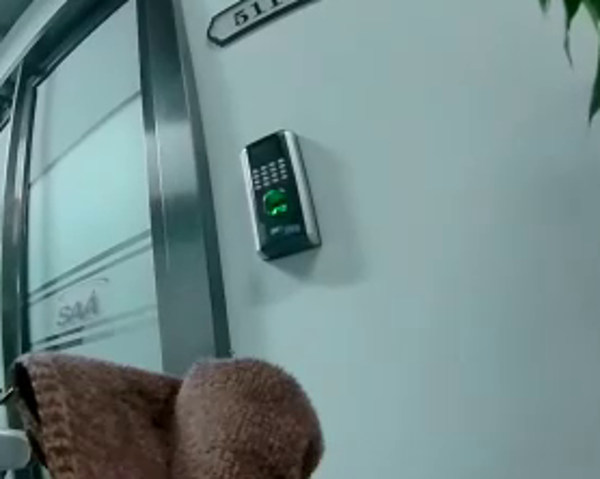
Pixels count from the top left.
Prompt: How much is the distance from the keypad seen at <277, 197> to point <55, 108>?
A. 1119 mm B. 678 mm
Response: A. 1119 mm

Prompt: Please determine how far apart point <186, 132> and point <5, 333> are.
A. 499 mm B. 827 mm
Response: B. 827 mm

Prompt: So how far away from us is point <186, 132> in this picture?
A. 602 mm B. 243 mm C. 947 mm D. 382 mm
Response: A. 602 mm

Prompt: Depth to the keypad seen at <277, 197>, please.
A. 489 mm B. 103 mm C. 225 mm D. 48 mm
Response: A. 489 mm

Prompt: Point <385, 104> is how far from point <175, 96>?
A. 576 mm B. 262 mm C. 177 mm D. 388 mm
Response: D. 388 mm

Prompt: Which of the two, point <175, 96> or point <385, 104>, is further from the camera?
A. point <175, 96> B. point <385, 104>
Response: A. point <175, 96>

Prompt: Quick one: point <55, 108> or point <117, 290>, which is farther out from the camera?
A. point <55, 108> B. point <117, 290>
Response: A. point <55, 108>

